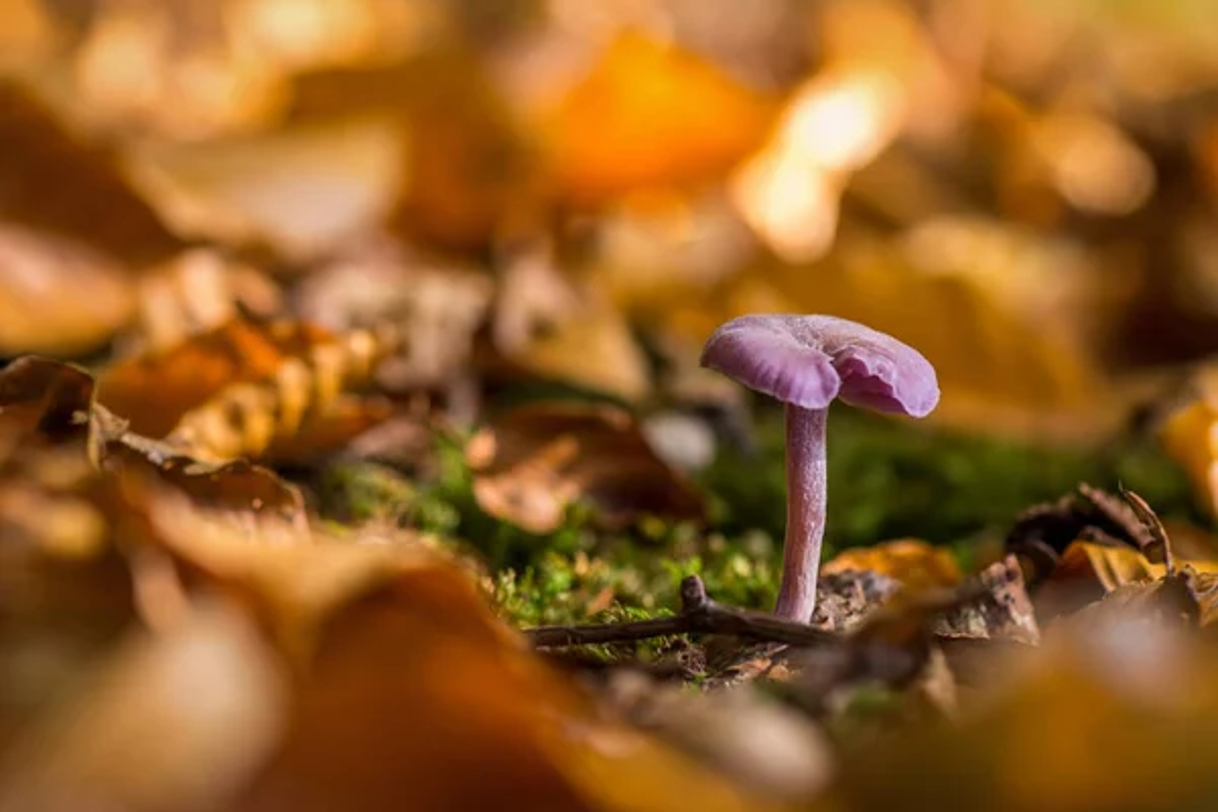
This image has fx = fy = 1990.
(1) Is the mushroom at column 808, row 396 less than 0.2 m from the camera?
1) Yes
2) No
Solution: 2)
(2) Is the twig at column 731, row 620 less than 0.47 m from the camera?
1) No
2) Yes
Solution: 2)
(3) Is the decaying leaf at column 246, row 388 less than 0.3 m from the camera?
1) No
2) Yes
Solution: 1)
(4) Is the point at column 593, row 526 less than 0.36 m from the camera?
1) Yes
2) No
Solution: 2)
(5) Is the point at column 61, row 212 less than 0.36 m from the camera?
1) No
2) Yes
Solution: 1)
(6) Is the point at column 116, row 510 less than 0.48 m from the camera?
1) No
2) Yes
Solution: 2)
